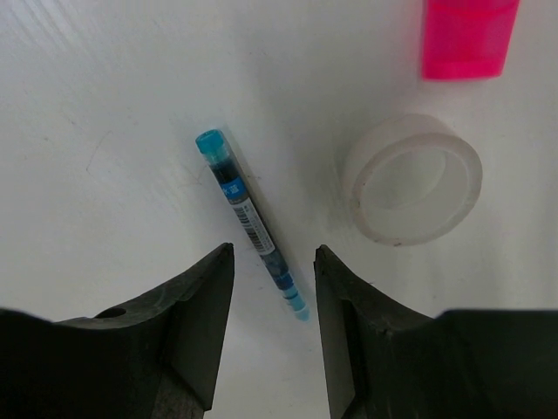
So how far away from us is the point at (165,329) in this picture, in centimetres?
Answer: 6.8 centimetres from the camera.
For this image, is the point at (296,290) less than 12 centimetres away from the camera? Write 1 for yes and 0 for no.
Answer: 0
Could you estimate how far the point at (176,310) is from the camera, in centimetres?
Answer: Roughly 7.8 centimetres from the viewpoint.
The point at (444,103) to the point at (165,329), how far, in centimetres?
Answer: Best guess: 12.1 centimetres.
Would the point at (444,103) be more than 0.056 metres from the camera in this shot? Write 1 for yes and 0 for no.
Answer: 1
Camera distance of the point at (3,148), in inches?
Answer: Close to 5.2 inches.
